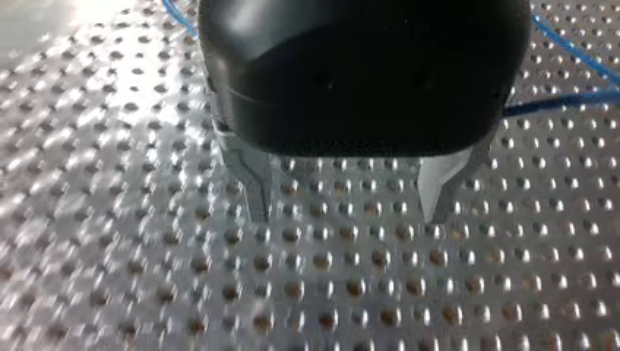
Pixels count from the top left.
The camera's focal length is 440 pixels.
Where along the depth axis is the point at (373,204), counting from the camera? 230 mm
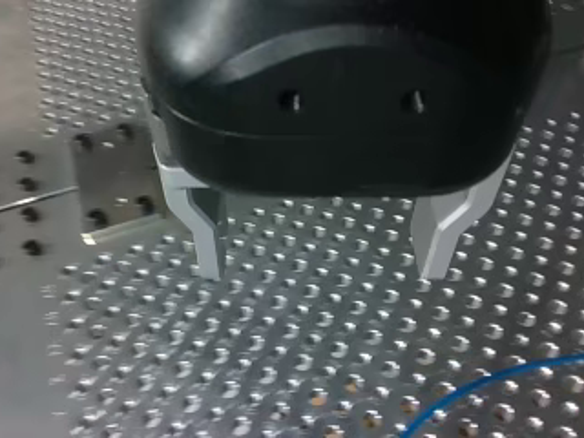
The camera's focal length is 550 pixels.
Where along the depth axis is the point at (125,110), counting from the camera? 437 mm
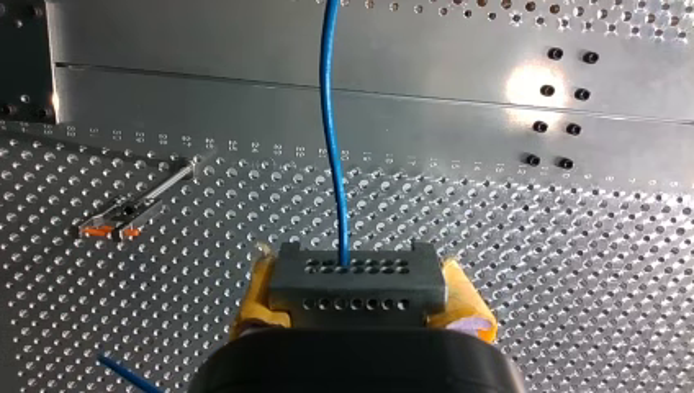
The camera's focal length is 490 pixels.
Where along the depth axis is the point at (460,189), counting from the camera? 450 mm
